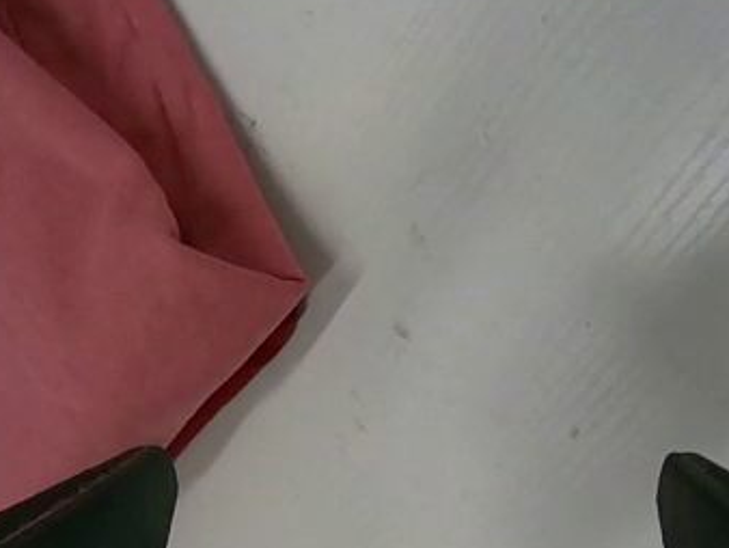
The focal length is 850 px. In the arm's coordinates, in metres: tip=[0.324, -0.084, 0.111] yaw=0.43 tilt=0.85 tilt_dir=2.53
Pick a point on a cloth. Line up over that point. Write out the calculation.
Cloth: at (31, 268)
Where the gripper would land: (604, 379)
Offset right in the picture ≈ -0.162 m
Offset up in the picture ≈ 0.027 m
Picture right, in the arm's axes = (cos(yaw), sin(yaw)) = (cos(0.43), sin(0.43)) = (0.909, 0.417)
Picture up, in the arm's axes = (-sin(yaw), cos(yaw)) = (-0.417, 0.909)
Move = offset right × picture right + offset up × picture up = -0.162 × (0.909, 0.417) + 0.027 × (-0.417, 0.909) = (-0.159, -0.043) m
Target = tip + move = (0.324, -0.084) + (-0.159, -0.043) = (0.165, -0.127) m
Distance to move = √((-0.159)² + (-0.043)²) = 0.165 m
Lined up to begin with (within 0.02 m)? 0.165 ≥ 0.02, so no
